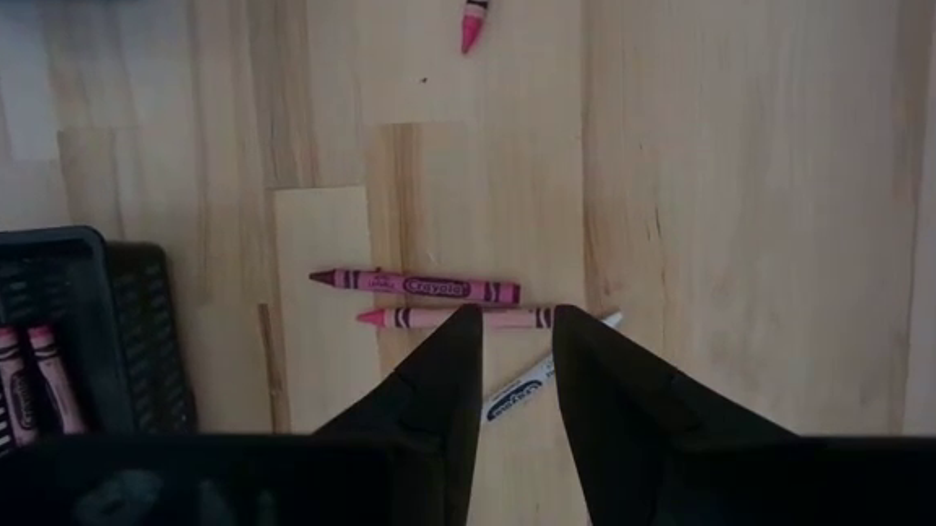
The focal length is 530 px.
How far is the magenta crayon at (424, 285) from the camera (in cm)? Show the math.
True span ≈ 9.2 cm
Edge pixels: (309, 276), (518, 294)
Span in pixels = √((518 − 309)² + (294 − 276)²) = 210 px
Depth = focal length × true span / span in pixels = 530 × 9.2 / 210 = 23.2 cm
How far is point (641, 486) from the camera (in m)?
0.07
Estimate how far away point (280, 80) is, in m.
0.22
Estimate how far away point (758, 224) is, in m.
0.22
